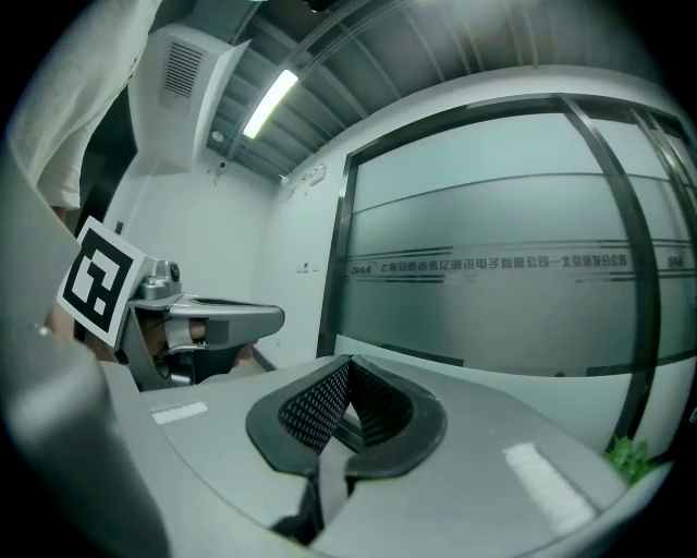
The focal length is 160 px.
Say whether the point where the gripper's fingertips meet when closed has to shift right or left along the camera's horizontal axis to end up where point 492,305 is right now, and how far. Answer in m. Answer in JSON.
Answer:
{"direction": "right", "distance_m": 0.704}

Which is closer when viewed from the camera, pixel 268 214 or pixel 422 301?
pixel 422 301

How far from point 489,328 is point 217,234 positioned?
3363 mm

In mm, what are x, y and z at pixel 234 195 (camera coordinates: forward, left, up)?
(2360, 2040, 1387)

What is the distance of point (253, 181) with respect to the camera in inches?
102.33

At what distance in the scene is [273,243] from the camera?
7.641ft

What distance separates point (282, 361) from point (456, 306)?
1.721 meters

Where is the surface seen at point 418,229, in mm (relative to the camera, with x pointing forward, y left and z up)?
(1001, -438, 294)

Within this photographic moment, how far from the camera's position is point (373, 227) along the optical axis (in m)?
1.249

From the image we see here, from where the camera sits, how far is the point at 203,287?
2.021m

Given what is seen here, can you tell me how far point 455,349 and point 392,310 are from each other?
0.432 meters

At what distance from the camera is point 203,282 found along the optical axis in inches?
79.78

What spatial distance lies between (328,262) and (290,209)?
139.4 cm

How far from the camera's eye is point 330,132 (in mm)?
1909

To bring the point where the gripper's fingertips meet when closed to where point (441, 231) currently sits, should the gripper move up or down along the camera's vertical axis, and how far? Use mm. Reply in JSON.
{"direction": "up", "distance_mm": 312}

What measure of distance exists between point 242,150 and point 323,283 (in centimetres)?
285.3

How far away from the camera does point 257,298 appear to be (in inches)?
92.65

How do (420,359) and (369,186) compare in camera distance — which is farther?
(369,186)

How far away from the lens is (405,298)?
975 mm

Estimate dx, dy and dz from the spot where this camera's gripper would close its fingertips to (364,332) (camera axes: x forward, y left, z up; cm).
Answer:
(100.8, -9.9, -35.6)

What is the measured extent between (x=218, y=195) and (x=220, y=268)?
1.237 metres

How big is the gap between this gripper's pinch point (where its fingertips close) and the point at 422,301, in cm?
90.7

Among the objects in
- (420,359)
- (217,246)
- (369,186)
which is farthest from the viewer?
(217,246)

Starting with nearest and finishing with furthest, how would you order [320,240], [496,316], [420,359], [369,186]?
1. [496,316]
2. [420,359]
3. [369,186]
4. [320,240]

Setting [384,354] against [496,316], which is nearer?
[496,316]

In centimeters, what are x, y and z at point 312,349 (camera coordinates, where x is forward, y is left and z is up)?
(131.5, 33.5, -63.9)

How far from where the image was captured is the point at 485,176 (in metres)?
0.747
